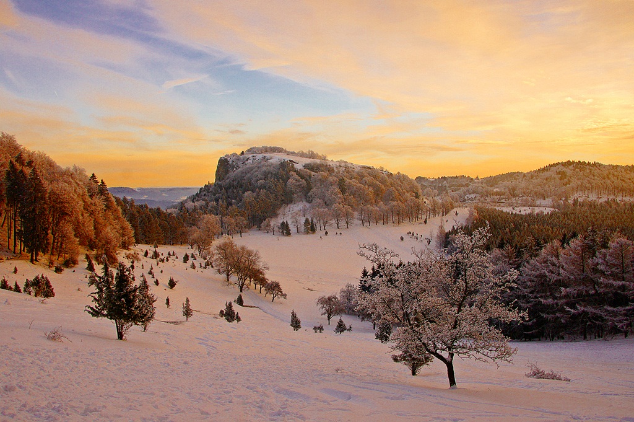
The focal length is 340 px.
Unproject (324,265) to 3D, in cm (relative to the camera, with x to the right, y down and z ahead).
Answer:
(165, 1260, 7962)

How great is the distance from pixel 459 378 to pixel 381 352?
7.16 meters

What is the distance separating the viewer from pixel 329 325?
42875 mm

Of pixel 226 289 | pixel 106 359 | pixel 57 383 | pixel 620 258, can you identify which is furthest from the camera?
pixel 226 289

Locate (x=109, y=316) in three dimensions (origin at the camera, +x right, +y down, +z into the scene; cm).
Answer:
(-1005, 512, 1666)

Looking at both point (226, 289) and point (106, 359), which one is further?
point (226, 289)

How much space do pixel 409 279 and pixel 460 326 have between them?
2.45m

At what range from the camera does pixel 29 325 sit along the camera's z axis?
15.2 metres

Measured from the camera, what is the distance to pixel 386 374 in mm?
16328

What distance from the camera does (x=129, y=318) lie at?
16.8 metres

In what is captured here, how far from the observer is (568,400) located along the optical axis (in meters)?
11.7

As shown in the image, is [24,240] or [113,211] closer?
[24,240]

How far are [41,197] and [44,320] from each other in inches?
915

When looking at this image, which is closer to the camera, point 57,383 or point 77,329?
point 57,383

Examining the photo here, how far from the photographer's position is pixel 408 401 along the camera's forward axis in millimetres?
11328

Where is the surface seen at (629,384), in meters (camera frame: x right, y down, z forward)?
(14.24, 7.90, 15.70)

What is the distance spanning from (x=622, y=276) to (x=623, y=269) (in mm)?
543

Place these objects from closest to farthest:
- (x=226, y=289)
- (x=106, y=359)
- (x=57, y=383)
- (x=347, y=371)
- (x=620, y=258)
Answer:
(x=57, y=383) < (x=106, y=359) < (x=347, y=371) < (x=620, y=258) < (x=226, y=289)

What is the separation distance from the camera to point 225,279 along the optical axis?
174 ft

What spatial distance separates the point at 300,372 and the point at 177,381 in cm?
535

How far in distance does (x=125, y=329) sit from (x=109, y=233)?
28.3m

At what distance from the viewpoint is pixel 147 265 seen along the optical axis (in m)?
45.3

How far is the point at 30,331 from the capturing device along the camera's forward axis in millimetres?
14094
